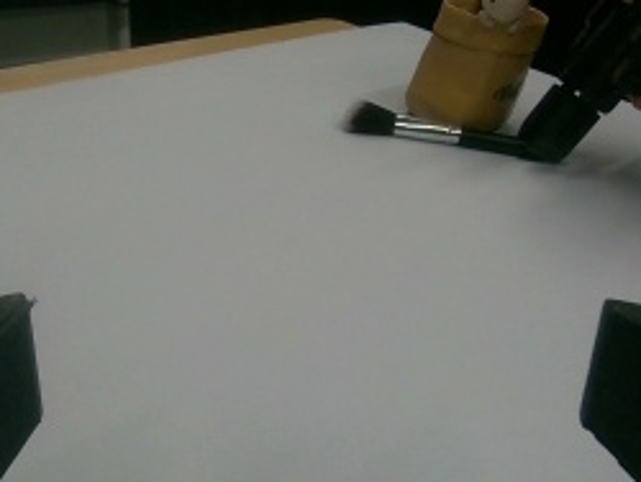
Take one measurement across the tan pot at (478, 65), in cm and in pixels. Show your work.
Real span ≈ 7.1 cm
Edge pixels: (432, 34), (527, 72)
Apparent span = √((527 − 432)² + (72 − 34)²) = 102 px
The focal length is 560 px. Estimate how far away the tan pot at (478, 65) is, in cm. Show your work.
Distance from the camera = focal length × real span / apparent span = 560 × 7.1 / 102 = 39.0 cm
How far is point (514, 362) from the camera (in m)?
0.233
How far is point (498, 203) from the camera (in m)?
0.336
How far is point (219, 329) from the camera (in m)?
0.230
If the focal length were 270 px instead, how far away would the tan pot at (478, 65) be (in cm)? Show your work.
Distance from the camera = focal length × real span / apparent span = 270 × 7.1 / 102 = 18.8 cm
